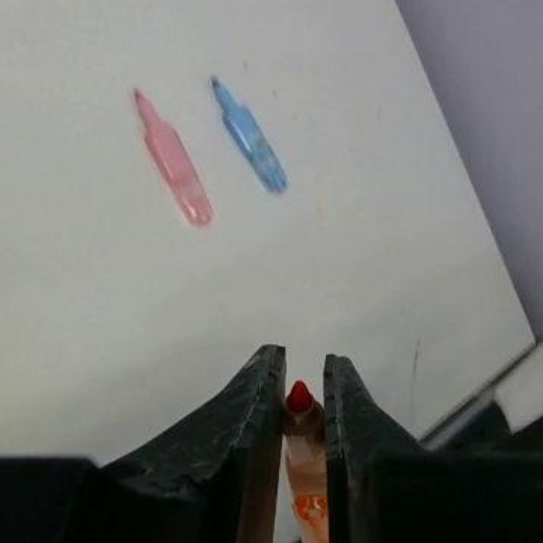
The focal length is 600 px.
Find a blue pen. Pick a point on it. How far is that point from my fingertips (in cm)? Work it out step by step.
Where the fingertips would meet: pixel (303, 364), depth: about 14.9 cm
Blue pen: pixel (242, 125), depth: about 52.6 cm
Forward = object depth - fingertip depth = 52.6 - 14.9 = 37.7 cm
Right of the fingertips: about -7.0 cm
Down from the fingertips: about -17.0 cm
Total distance = sqrt(forward^2 + right^2 + down^2) = sqrt(37.7^2 + (-7.0)^2 + (-17.0)^2) = 41.9 cm
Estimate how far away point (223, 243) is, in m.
0.50
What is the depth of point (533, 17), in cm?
68.4
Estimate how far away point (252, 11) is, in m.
0.58
